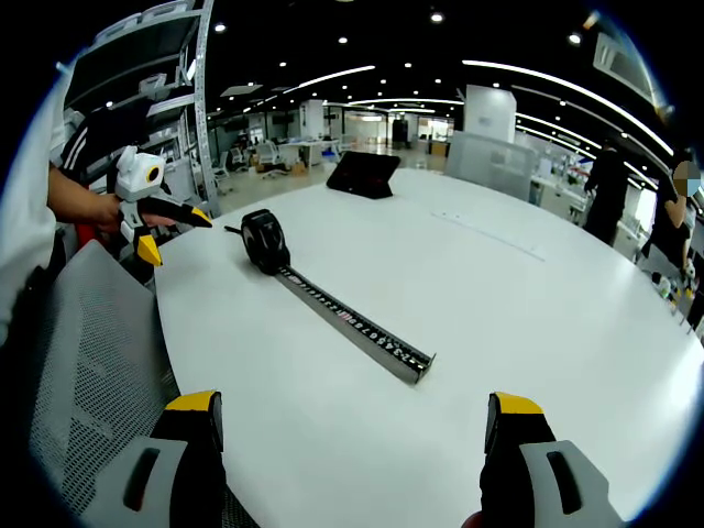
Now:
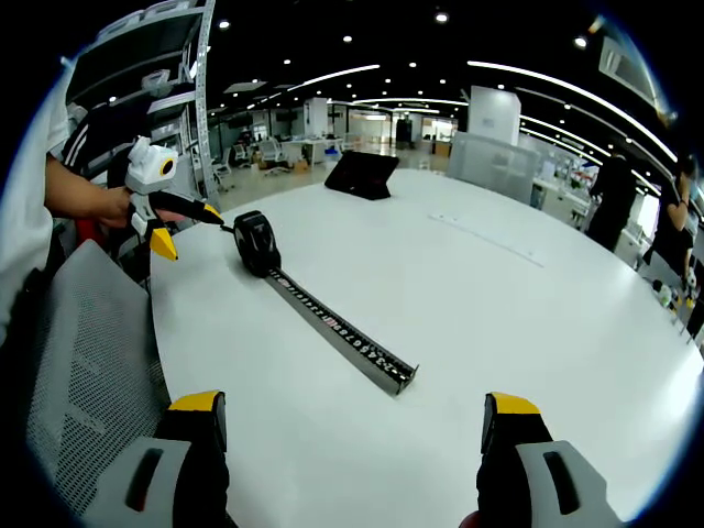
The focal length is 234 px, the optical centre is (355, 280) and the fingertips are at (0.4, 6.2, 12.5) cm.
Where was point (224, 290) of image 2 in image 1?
[232, 289]
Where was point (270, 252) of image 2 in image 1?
[279, 250]
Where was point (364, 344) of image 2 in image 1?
[381, 336]
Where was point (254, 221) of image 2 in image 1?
[263, 219]
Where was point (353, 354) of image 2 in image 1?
[370, 346]
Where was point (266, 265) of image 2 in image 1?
[276, 263]
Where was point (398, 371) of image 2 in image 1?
[416, 360]
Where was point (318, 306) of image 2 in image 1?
[331, 301]
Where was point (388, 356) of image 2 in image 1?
[405, 347]
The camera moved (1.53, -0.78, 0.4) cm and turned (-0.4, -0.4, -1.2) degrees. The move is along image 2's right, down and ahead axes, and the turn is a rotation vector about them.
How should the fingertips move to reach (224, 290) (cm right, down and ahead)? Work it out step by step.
Same point in image 1: (232, 289)
Lens distortion: too large to triangulate
Depth: about 29.0 cm
Right of the camera: about -18.2 cm
Down from the camera: about 1.5 cm
Offset = (right, down, depth) - fingertips = (-18.2, 1.5, 29.0) - (0.4, 6.2, 12.5) = (-18.6, -4.7, 16.5) cm
Would closing now pinch that exact spot? no
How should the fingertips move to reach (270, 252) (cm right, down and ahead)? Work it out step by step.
Same point in image 1: (279, 250)
Lens distortion: too large to triangulate
Depth: about 30.4 cm
Right of the camera: about -11.7 cm
Down from the camera: about -3.8 cm
Offset = (right, down, depth) - fingertips = (-11.7, -3.8, 30.4) - (0.4, 6.2, 12.5) = (-12.1, -10.0, 17.9) cm
Would closing now pinch that exact spot? no
